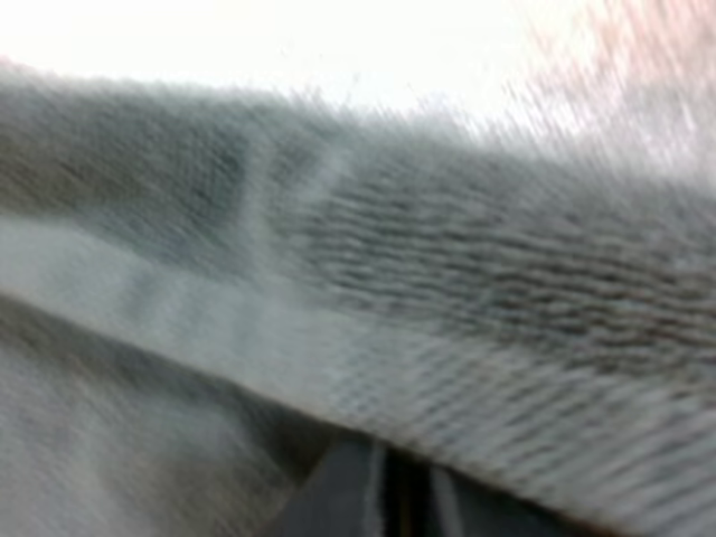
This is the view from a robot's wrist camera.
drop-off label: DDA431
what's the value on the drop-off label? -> the drop-off label says DDA431.
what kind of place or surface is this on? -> the setting is hard to make out because cloth fills most of the view, with just a bright, washed-out background at the top.
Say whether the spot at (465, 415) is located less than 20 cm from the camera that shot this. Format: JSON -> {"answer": true}
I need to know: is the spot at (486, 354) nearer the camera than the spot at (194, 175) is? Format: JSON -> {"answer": true}
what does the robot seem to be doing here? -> it looks like it's handling or moving in close to a piece of soft fabric.
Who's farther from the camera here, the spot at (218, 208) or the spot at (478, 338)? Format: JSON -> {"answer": "spot at (218, 208)"}
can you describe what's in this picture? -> it's a blurry close-up of fuzzy grey-green fabric with a ribbed texture and a flat band along its edge, with a bright area at the top and something dark at the bottom.
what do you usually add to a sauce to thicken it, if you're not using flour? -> cornstarch mixed with cold water
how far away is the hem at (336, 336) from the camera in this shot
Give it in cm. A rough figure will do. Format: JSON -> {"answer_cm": 11}
